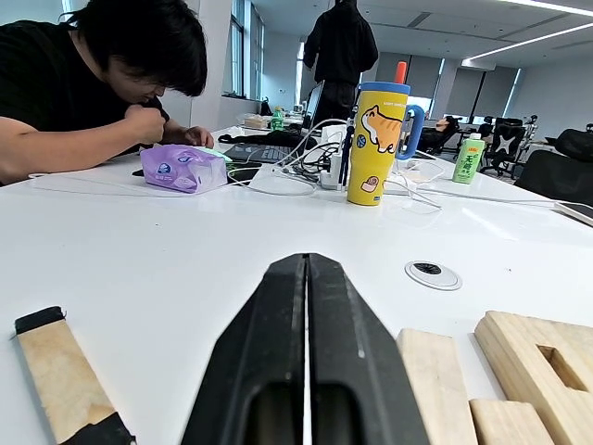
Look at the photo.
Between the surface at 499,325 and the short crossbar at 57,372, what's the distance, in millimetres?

279

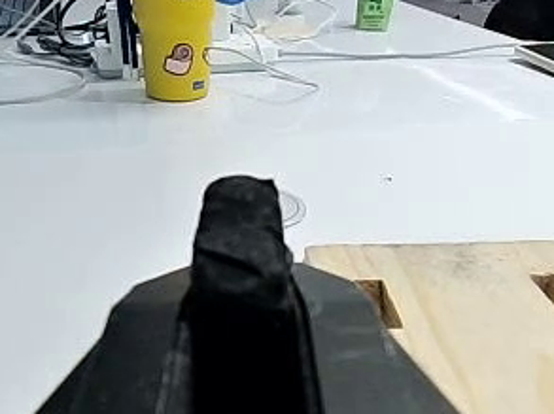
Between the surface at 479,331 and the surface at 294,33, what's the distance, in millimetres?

620

